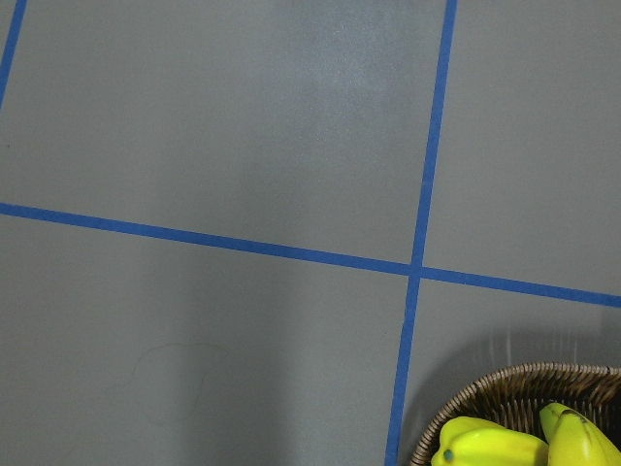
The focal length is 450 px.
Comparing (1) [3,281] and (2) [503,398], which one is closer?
(2) [503,398]

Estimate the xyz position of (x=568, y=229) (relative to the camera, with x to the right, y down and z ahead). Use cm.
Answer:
(22.9, -0.2, 39.7)

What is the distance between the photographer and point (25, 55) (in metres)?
0.415

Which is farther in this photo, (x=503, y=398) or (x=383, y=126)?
(x=383, y=126)

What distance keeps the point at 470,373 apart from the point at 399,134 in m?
0.219

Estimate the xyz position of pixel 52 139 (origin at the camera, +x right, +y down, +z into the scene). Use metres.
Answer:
(-0.235, -0.084, 0.408)

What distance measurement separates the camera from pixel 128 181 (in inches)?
15.89

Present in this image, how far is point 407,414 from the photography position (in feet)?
1.260

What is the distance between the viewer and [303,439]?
382mm

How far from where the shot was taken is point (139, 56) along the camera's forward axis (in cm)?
41.4

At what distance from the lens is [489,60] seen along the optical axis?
412 millimetres

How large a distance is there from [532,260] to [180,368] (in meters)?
0.322

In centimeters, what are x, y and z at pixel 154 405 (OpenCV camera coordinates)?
(-13.5, 15.0, 38.6)

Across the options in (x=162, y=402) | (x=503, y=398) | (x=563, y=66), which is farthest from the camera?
(x=563, y=66)

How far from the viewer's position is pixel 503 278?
1.293 feet

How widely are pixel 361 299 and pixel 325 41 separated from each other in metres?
0.239

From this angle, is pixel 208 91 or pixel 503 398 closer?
pixel 503 398

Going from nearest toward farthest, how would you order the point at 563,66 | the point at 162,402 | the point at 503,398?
the point at 503,398 < the point at 162,402 < the point at 563,66

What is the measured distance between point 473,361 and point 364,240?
14.1 cm

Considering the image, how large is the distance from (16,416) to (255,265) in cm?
24.5

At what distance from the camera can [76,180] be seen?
404 mm

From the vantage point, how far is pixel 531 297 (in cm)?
39.3

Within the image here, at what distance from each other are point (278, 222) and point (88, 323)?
0.189 metres
